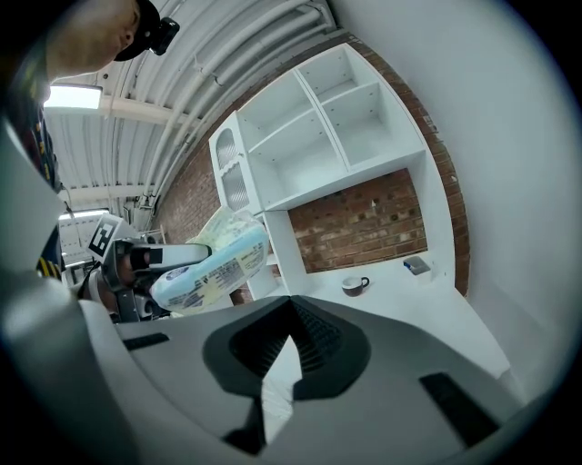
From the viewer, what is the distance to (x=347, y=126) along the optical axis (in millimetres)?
602

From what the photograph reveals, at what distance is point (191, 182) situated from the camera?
1554 millimetres

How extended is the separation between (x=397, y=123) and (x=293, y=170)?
588 mm

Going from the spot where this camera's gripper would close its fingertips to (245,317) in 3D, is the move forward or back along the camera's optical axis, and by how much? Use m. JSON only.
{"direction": "back", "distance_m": 0.039}

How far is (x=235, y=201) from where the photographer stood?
0.726m

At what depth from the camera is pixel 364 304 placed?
0.496 m

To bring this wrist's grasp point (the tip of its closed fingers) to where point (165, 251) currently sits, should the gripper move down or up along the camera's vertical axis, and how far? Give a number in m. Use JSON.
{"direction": "up", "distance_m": 0.027}

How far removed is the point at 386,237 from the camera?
68.1 centimetres

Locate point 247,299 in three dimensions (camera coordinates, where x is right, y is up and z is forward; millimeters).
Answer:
(-438, -715, 1297)

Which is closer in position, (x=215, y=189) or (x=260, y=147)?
(x=260, y=147)

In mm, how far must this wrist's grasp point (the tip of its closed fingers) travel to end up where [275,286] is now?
912

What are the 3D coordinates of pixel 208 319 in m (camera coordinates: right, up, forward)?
(-0.043, -0.047, 0.059)

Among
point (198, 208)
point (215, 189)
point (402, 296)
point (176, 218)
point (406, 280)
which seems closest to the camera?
point (402, 296)

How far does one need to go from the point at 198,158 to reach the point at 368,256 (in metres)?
2.052

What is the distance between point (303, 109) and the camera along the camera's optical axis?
27.53 inches

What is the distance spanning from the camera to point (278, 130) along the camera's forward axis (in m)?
0.544

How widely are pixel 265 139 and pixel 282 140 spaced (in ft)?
0.294

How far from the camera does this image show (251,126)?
28.89 inches

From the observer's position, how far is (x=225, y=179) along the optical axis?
748mm

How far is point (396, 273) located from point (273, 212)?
695 millimetres

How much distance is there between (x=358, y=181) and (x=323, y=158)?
0.246 metres

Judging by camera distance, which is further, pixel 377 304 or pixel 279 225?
pixel 279 225

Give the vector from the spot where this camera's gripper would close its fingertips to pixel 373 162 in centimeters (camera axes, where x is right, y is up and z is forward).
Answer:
(28.9, 28.5, 29.1)

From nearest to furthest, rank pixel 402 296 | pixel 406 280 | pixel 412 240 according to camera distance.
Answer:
1. pixel 402 296
2. pixel 406 280
3. pixel 412 240

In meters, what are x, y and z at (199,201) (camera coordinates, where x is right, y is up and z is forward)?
(-1.109, 0.355, 1.487)

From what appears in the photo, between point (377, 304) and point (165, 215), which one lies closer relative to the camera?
point (377, 304)

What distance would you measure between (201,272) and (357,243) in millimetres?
808
